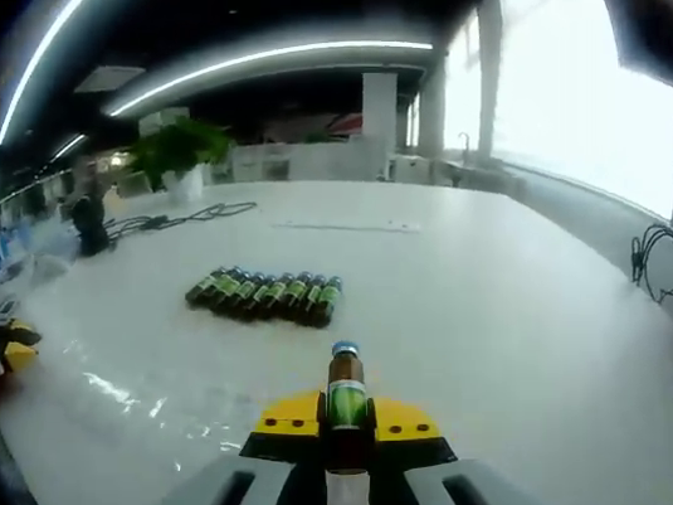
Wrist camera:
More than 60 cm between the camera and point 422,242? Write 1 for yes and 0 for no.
0

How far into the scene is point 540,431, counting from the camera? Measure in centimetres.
Somewhere near 10.4 cm.

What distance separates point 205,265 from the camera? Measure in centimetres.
About 36.5 cm.

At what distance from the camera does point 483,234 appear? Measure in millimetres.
About 457 mm from the camera.

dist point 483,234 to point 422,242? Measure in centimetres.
Just about 14.7 cm.

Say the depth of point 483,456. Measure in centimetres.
The depth is 10.2 cm.

